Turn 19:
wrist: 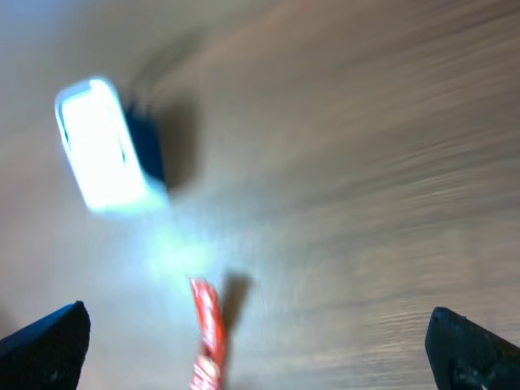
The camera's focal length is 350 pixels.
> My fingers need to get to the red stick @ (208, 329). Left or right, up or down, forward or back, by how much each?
Left 5.3 cm, down 21.0 cm and forward 20.2 cm
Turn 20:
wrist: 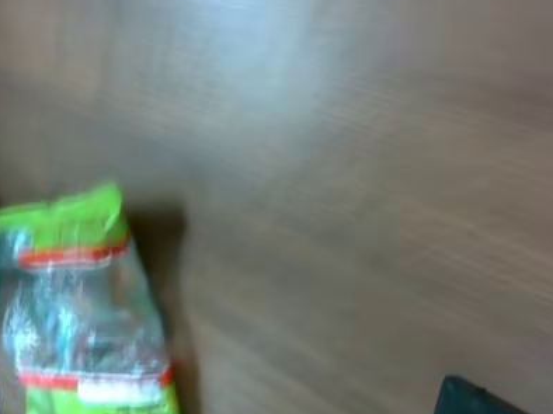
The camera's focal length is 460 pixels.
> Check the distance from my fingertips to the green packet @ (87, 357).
Approx. 16.5 cm
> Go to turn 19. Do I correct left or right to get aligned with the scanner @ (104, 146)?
Left
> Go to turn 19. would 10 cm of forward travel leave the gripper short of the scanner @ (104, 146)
Yes
